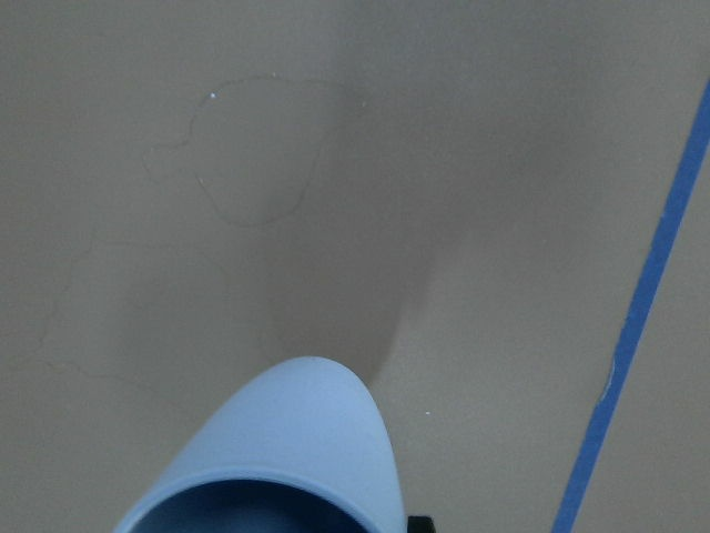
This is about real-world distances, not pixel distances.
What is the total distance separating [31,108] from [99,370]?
132 mm

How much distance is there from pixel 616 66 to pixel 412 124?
9.6 cm

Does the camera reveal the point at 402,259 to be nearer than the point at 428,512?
Yes

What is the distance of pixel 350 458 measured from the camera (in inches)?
4.98

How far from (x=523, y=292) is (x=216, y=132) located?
0.167 m

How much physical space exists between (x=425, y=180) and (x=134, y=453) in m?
0.207

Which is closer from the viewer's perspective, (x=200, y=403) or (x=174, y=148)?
(x=174, y=148)

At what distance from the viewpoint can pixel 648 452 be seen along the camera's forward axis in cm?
26.3

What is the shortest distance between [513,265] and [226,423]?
164 mm

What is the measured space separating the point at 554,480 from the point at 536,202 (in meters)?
0.145

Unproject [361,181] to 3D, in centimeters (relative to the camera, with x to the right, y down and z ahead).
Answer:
(0.3, -4.0, 24.5)

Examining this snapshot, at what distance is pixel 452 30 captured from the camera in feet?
0.761

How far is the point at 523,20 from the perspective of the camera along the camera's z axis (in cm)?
23.1

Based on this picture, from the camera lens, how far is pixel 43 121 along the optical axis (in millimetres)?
244

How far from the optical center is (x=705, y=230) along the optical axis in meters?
0.244

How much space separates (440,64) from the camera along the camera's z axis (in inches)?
9.24

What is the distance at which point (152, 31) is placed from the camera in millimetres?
235

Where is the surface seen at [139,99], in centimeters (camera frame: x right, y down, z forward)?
(-10.2, -7.8, 24.1)

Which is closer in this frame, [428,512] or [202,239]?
[202,239]

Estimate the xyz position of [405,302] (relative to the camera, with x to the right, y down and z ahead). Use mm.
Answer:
(25, 19, 253)

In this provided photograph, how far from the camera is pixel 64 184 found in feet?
0.814
